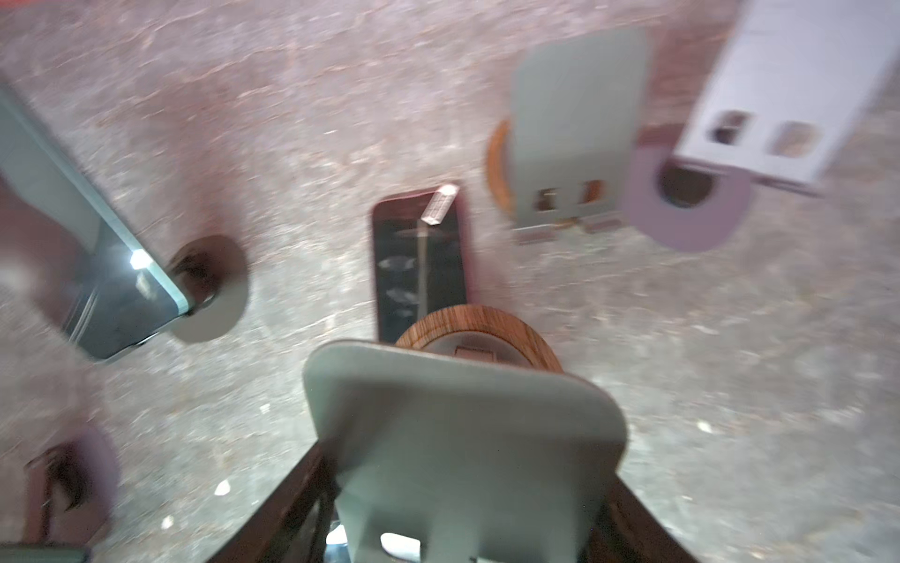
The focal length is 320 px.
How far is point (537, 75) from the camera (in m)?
0.154
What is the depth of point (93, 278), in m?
0.184
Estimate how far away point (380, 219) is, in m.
0.236
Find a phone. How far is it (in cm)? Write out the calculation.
Pixel: (420, 253)
Opposite edges: (373, 266), (466, 261)
Span in pixels = sqrt((466 - 373)**2 + (266 - 261)**2) = 93 px
Physical span ~ 6.8 cm
Distance = focal length * physical span / span in pixels = 320 * 6.8 / 93 = 23.4 cm
